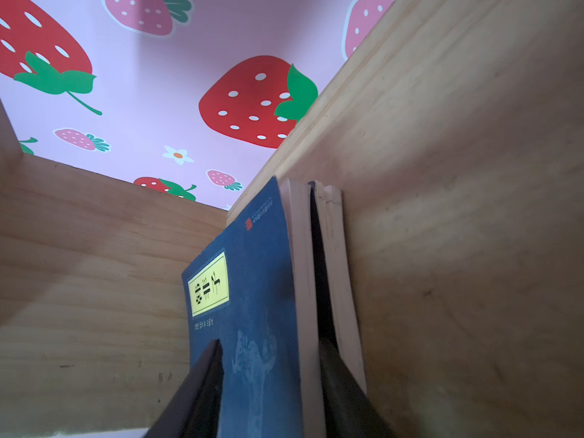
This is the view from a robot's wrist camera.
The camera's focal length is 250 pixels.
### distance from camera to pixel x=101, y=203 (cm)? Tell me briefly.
In this image, the depth of pixel x=101, y=203 is roughly 22.6 cm.

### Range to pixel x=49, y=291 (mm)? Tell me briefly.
Seen from the camera, pixel x=49, y=291 lies at a depth of 182 mm.

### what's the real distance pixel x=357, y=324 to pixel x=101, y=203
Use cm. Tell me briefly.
Between pixel x=357, y=324 and pixel x=101, y=203, the distance is 25.4 cm.

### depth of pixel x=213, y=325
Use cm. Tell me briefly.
Measured from the camera, pixel x=213, y=325 is 16.2 cm away.

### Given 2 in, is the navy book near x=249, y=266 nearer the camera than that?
no

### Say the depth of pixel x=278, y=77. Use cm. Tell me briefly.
The distance between the lens and pixel x=278, y=77 is 30.9 cm.

